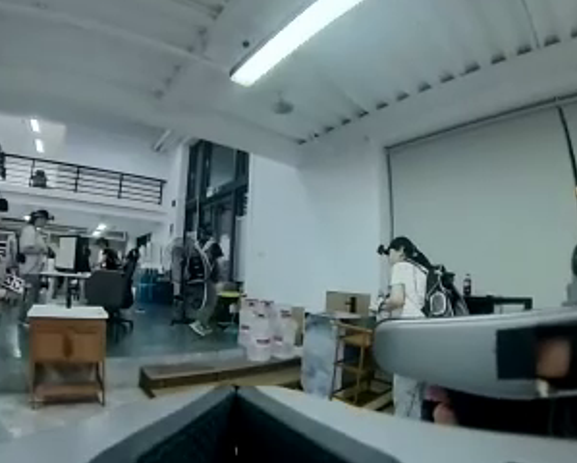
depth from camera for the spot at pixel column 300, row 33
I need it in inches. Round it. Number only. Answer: 61
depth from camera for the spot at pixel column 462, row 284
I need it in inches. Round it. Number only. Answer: 100
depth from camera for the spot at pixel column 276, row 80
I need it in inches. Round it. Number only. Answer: 100
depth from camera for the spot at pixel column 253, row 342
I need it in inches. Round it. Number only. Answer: 120
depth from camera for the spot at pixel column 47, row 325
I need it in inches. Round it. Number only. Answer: 61
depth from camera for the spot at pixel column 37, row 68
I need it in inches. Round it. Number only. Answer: 70
